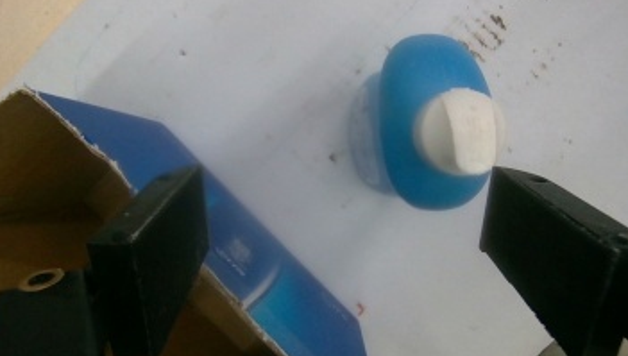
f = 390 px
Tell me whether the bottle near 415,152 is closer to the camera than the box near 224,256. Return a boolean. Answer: True
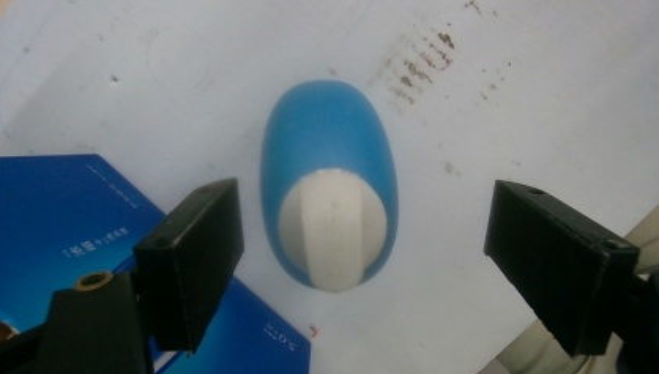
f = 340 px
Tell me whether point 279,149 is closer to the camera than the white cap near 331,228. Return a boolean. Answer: False
